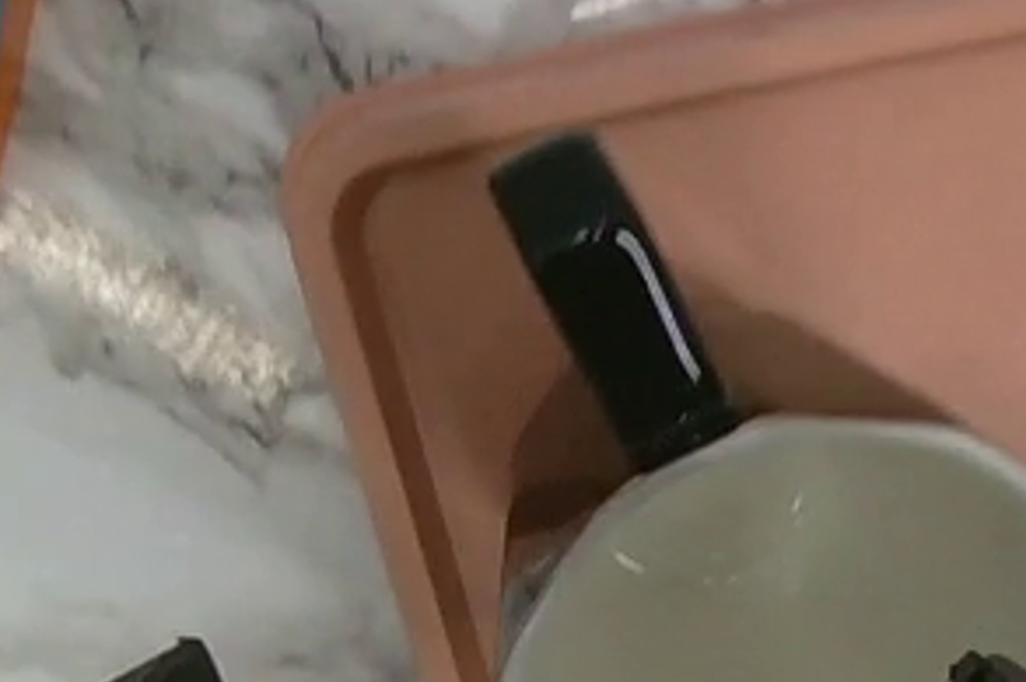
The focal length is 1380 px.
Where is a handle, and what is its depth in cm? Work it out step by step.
Position in the image: (600, 271)
Edge pixels: (533, 147), (692, 450)
Apparent size = sqrt((692 - 533)^2 + (450 - 147)^2) = 342 px
True size ≈ 4.1 cm
Distance from the camera = focal length * true size / apparent size = 1380 * 4.1 / 342 = 16.5 cm
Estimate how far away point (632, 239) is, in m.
0.164
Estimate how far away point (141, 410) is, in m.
0.280
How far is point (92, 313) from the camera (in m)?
0.273
